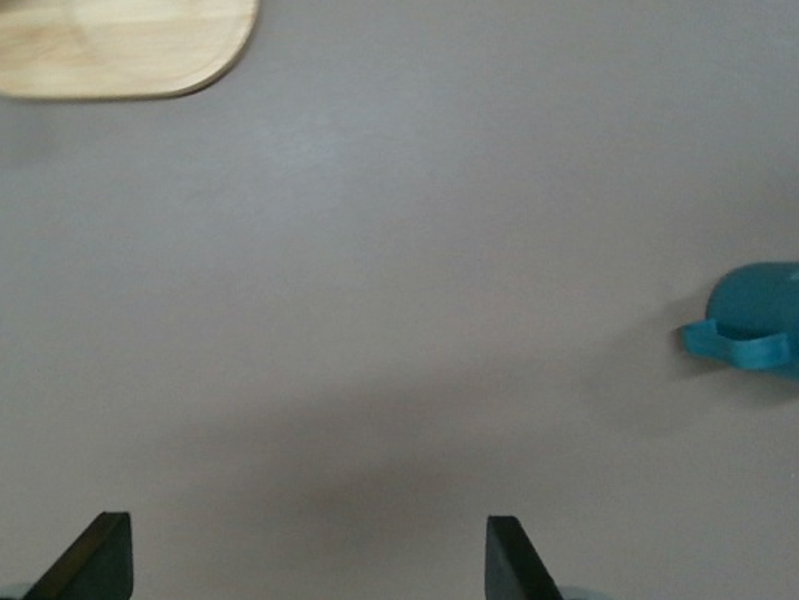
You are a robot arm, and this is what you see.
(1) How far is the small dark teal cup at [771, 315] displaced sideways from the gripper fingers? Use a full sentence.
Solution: Relative to the jaws, the side-to-side position of the small dark teal cup at [771, 315] is 10.3 in to the right.
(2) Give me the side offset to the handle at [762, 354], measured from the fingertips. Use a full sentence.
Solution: Relative to the jaws, the side-to-side position of the handle at [762, 354] is 9.8 in to the right.
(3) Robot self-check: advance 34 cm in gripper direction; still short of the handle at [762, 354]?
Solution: nope
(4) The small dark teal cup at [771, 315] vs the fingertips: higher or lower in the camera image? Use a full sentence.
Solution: The small dark teal cup at [771, 315] is higher in the camera image.
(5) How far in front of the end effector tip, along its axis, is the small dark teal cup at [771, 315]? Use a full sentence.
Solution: The approach depth from the fingertips to the small dark teal cup at [771, 315] is about 7.7 in.
